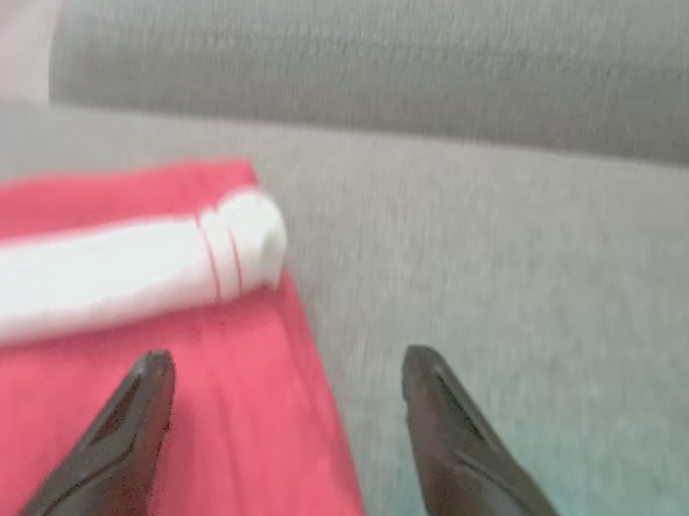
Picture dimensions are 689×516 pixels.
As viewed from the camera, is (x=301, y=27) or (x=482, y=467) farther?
(x=301, y=27)

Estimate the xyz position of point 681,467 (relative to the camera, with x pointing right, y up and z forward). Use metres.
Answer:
(0.058, -0.036, 0.101)

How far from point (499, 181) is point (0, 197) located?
0.133m

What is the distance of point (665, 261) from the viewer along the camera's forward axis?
140 mm

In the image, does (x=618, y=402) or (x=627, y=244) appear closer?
(x=618, y=402)

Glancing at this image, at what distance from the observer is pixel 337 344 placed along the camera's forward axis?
0.116 m

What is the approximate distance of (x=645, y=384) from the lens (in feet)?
0.372

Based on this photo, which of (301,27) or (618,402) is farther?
(301,27)

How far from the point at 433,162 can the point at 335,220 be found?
3.8cm

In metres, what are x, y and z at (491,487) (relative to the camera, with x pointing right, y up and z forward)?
(0.020, -0.031, 0.076)

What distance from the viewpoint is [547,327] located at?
122 millimetres

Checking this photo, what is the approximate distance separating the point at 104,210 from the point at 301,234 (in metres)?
0.052

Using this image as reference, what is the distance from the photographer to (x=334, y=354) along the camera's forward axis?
0.114 metres

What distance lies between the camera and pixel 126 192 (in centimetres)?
14.9

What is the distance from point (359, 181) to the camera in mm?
157

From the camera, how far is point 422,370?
0.099m

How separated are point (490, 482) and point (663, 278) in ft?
0.266

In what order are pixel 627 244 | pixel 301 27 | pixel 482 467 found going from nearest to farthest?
pixel 482 467 < pixel 627 244 < pixel 301 27

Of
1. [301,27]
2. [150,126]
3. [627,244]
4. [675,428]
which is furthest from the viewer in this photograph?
[301,27]

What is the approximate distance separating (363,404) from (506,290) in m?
0.044

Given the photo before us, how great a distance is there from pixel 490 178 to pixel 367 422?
0.084 m

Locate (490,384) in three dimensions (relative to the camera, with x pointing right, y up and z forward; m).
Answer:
(0.027, -0.024, 0.110)

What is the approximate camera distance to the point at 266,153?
0.543ft
